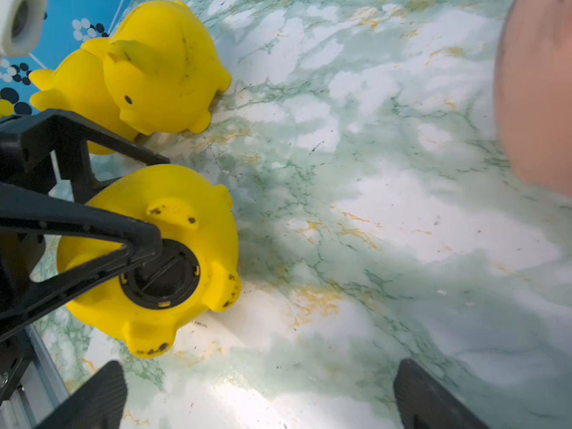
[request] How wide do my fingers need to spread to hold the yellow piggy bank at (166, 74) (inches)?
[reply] Looks like 4.2in.
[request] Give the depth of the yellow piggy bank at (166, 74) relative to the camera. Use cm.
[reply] It's about 25.4cm away.
